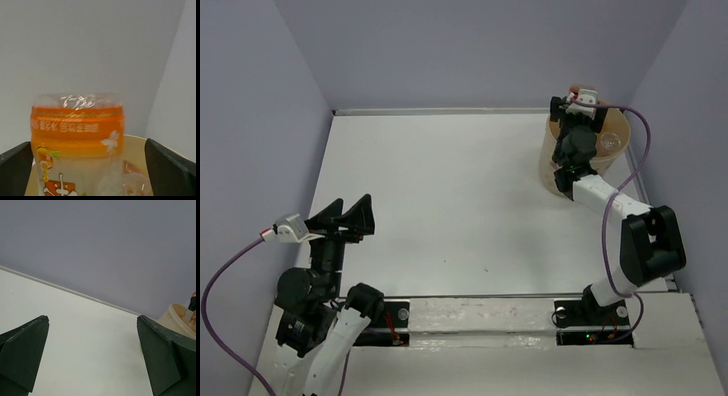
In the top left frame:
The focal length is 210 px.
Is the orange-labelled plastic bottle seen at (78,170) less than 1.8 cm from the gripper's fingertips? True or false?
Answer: False.
